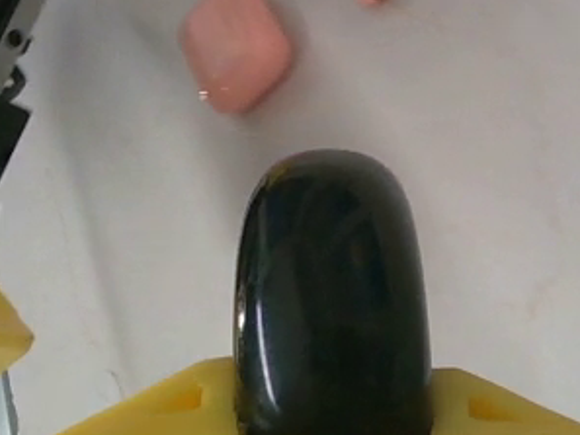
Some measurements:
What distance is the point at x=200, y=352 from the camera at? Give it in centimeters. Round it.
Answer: 31
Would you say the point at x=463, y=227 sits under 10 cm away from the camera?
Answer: No
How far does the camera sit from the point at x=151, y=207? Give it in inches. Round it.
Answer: 14
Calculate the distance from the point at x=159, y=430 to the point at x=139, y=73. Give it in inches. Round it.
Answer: 13
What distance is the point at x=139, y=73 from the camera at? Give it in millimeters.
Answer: 380
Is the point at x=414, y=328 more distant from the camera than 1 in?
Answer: Yes
